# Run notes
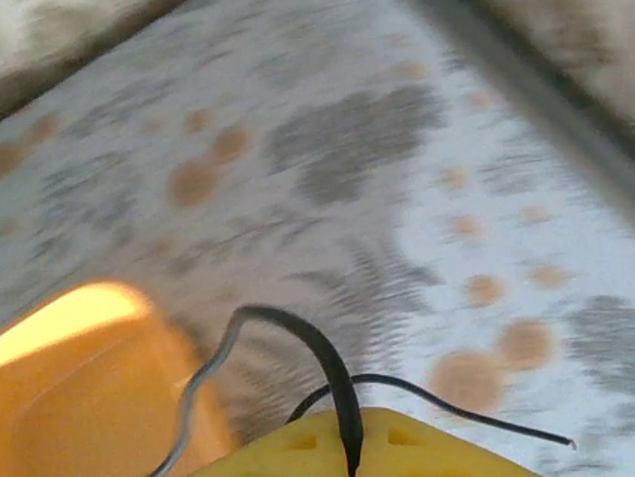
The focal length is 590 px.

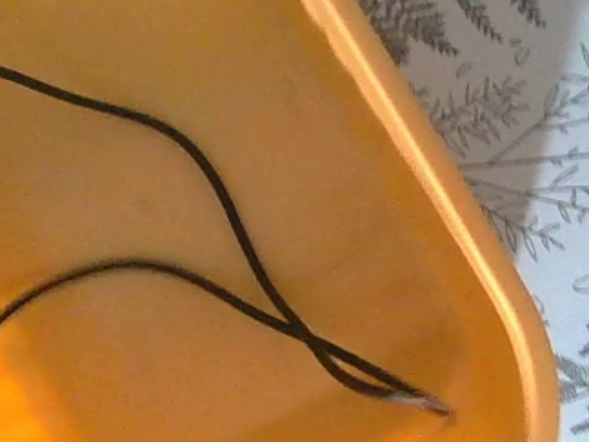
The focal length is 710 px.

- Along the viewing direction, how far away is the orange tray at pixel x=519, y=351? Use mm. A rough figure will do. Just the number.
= 142
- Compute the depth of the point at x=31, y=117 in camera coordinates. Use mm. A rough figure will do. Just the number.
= 232
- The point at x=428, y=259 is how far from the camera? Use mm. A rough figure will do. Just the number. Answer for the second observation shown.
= 204
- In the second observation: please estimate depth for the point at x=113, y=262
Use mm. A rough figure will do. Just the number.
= 223
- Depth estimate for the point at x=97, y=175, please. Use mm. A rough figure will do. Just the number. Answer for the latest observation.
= 227
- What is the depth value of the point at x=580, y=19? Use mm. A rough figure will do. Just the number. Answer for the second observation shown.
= 204
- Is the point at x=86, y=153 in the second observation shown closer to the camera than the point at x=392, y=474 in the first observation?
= No
